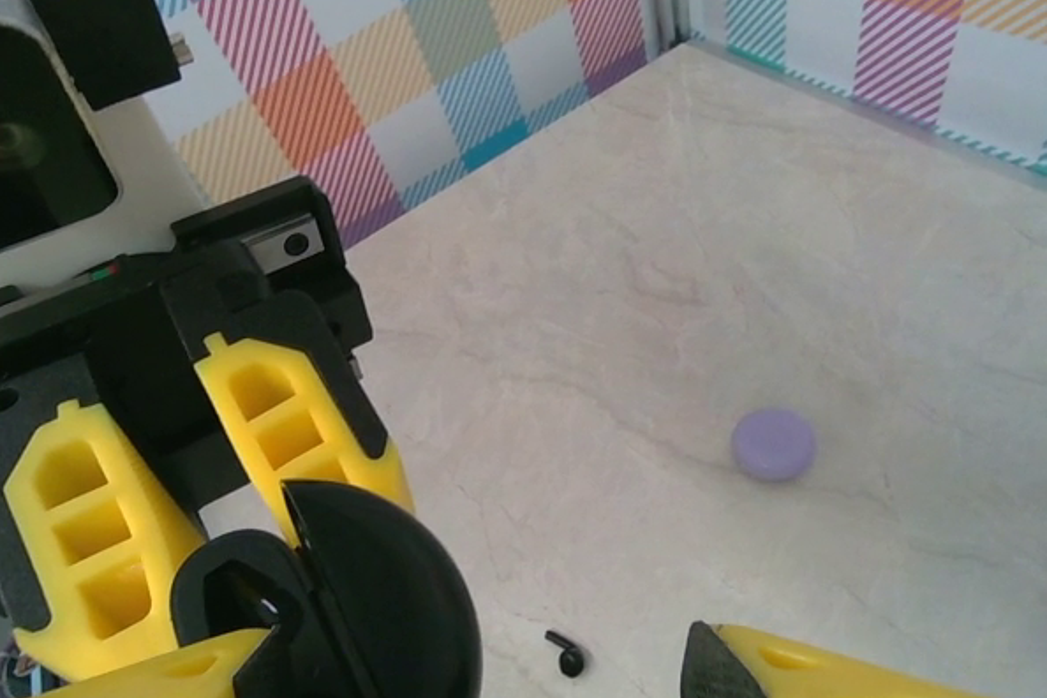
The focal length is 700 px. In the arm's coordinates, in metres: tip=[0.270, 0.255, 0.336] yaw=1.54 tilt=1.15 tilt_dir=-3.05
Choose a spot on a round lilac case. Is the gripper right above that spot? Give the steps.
Round lilac case: pixel (774, 443)
Going straight down, the gripper lands at: (500, 680)
Error right in the picture ~ 0.107 m
Error up in the picture ~ 0.222 m
Picture right, in the arm's axes = (cos(yaw), sin(yaw)) = (cos(1.54), sin(1.54)) = (0.031, 1.000)
Picture up, in the arm's axes = (-sin(yaw), cos(yaw)) = (-1.000, 0.031)
Move = error right * picture right + error up * picture up = 0.107 * (0.031, 1.000) + 0.222 * (-1.000, 0.031) = (-0.219, 0.114) m
Goal = tip + move = (0.270, 0.255) + (-0.219, 0.114) = (0.051, 0.369) m
Length of the move = sqrt((-0.219)**2 + 0.114**2) = 0.247 m
Lined up (within 0.02 m)? 0.247 >= 0.02, so no
